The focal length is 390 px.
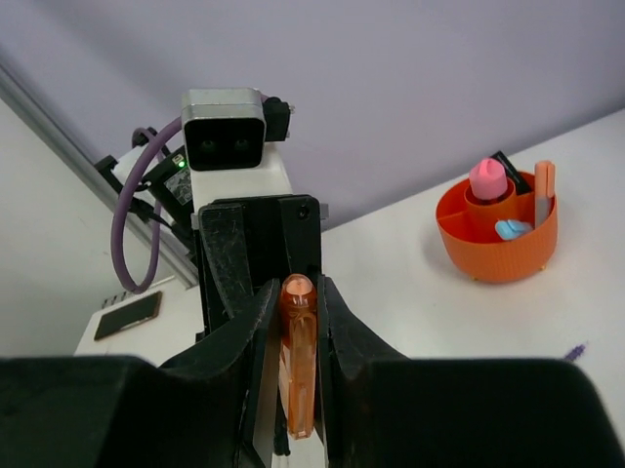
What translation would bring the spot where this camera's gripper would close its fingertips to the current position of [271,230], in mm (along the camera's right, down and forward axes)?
(-18, -23, 63)

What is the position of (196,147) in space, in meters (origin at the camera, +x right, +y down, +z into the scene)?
(-0.062, -0.048, 0.205)

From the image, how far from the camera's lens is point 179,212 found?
0.28 m

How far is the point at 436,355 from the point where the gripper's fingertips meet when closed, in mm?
405

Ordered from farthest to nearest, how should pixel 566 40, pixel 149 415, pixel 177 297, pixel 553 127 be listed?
pixel 177 297 > pixel 553 127 > pixel 566 40 > pixel 149 415

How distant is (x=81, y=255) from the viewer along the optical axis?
2.833ft

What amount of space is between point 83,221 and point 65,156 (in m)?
0.17

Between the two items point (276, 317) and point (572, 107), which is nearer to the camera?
point (276, 317)

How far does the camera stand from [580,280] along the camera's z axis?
1.576 ft

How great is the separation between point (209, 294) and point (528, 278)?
1.495 feet

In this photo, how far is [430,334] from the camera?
20.44 inches

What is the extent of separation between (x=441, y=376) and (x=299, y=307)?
9.6 centimetres

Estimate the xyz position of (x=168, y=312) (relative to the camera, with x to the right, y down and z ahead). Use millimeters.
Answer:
(-311, 161, 820)

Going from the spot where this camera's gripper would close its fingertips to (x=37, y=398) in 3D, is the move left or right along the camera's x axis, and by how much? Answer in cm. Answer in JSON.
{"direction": "left", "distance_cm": 1.8}

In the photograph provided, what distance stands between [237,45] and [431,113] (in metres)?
0.34

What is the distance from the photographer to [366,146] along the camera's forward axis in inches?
28.07

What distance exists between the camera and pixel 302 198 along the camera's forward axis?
215 mm

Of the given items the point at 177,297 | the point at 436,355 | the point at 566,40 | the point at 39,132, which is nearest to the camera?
the point at 436,355

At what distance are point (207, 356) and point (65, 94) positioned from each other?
28.49 inches

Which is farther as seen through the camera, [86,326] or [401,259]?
[86,326]

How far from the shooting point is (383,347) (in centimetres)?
8.2

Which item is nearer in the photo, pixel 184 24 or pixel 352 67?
pixel 184 24

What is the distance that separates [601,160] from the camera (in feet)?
1.98

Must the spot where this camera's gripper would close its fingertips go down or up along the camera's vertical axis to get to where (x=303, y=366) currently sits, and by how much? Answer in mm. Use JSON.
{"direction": "down", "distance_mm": 26}

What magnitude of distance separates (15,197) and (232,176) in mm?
768

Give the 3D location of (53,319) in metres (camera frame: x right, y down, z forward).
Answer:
(-0.664, 0.210, 0.971)

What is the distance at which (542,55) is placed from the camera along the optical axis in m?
0.63
